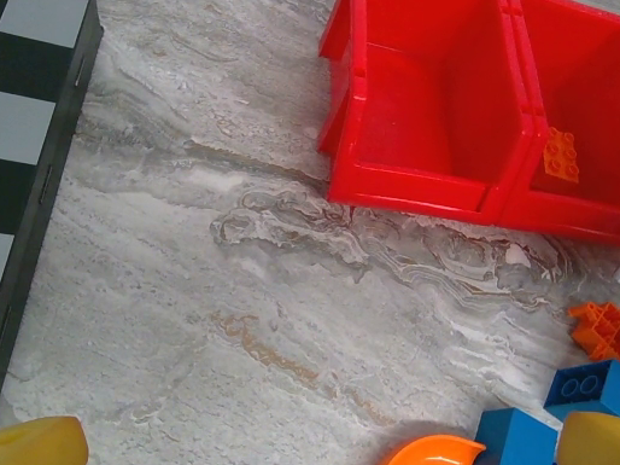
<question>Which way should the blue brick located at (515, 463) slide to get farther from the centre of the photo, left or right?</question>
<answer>right</answer>
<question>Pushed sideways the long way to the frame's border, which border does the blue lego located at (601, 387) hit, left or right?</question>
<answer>left</answer>
